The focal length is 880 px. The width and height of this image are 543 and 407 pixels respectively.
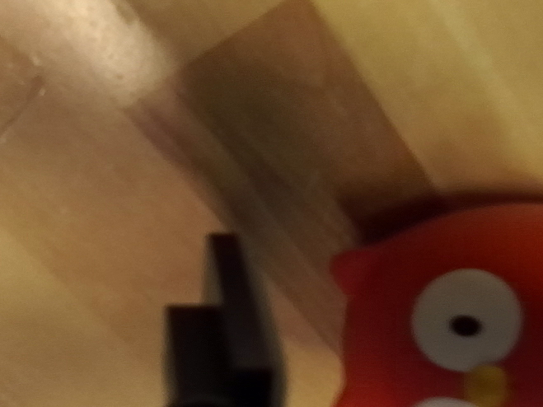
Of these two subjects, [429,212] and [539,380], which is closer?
[539,380]

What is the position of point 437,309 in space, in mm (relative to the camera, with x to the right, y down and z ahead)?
(26, 17, 148)

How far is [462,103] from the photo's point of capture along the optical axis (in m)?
0.156

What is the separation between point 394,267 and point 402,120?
0.025 metres

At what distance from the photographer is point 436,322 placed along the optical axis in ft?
0.484

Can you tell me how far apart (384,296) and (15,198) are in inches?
2.71

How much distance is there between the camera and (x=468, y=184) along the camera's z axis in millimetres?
166

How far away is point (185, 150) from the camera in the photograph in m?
0.156

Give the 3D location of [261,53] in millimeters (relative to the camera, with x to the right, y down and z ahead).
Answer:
(-2, -24, 147)

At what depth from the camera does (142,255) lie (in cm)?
17.0

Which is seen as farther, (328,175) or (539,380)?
(328,175)

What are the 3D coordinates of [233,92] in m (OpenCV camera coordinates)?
(-0.007, -0.019, 0.150)

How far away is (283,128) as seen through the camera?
155 millimetres

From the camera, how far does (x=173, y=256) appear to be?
170 mm

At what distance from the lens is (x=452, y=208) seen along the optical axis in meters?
0.169

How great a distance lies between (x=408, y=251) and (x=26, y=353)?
8.5 centimetres

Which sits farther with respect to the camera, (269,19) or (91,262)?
(91,262)

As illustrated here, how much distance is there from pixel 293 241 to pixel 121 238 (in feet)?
0.109

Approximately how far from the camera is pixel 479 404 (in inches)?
5.68

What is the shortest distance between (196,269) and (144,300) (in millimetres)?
13

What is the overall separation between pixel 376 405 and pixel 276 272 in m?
0.034
